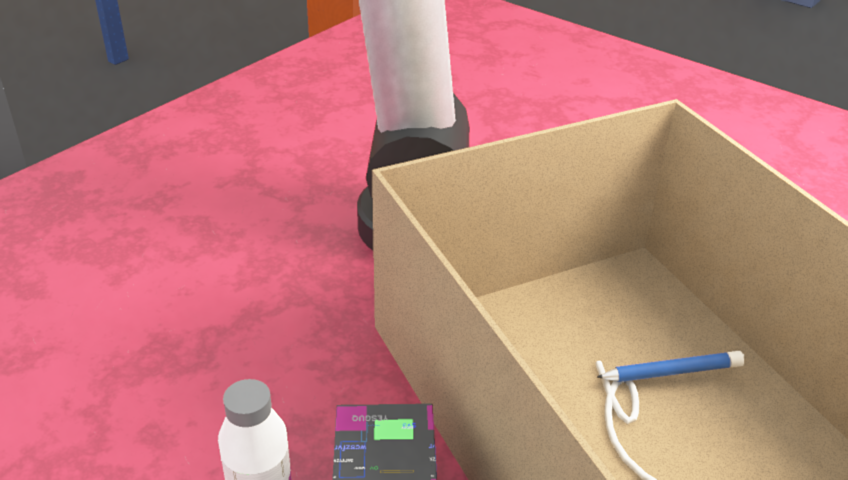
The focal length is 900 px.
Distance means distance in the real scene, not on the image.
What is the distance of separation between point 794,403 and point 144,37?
2406 millimetres

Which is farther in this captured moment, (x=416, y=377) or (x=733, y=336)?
(x=733, y=336)

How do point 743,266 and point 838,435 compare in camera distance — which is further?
point 743,266

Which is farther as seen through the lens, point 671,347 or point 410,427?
point 671,347

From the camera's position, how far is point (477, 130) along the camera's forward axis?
1.099 metres

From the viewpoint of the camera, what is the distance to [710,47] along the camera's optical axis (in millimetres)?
2749

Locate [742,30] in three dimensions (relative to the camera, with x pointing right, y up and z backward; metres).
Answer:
(1.014, 0.667, -2.853)

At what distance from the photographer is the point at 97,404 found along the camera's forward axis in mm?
736

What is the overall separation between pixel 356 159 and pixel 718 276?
1.416ft

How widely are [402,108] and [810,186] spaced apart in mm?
505

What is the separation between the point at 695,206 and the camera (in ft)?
2.702

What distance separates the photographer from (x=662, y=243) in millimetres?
884

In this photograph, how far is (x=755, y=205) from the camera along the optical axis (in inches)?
29.57

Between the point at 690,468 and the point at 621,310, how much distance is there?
18.3 cm

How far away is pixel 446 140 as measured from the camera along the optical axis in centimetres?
82.0

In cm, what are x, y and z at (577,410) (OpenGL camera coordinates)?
(12.6, -14.0, -73.8)

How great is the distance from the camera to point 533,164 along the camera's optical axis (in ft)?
2.560
